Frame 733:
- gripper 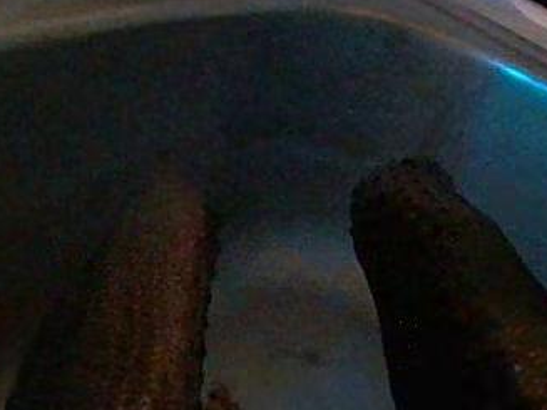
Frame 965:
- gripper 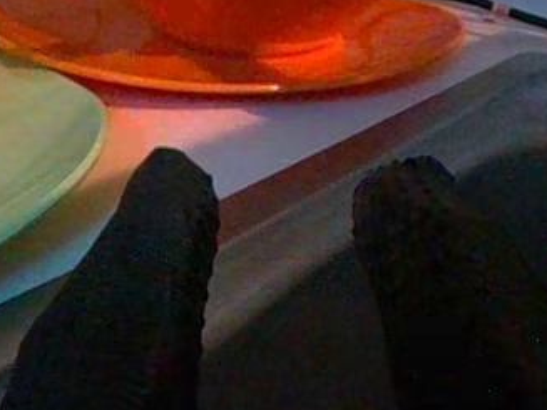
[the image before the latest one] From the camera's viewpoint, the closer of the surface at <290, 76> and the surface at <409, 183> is the surface at <409, 183>.
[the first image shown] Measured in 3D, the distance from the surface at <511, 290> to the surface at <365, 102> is twenty-nine centimetres.
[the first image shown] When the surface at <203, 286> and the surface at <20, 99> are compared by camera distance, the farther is the surface at <20, 99>.
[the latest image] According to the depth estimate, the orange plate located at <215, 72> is twenty-seven centimetres from the camera.
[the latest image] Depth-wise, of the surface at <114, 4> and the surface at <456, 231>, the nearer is the surface at <456, 231>.
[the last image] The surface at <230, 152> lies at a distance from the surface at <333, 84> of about six centimetres.
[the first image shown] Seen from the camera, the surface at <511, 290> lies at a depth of seven centimetres.
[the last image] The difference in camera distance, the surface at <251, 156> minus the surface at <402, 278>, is thirteen centimetres.
